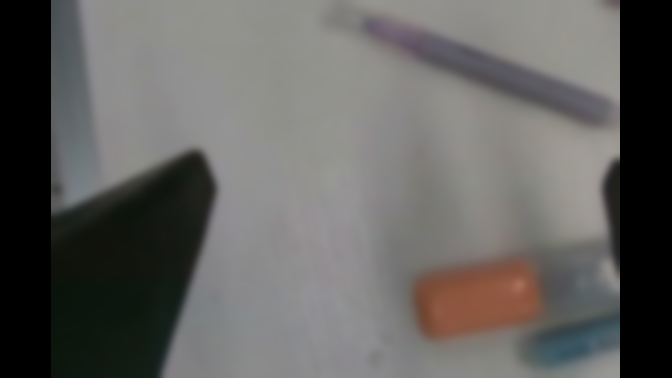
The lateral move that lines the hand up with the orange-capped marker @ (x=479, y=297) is twenty-two millimetres to the right.
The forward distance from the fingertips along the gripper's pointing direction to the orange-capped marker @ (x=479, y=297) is twenty millimetres.
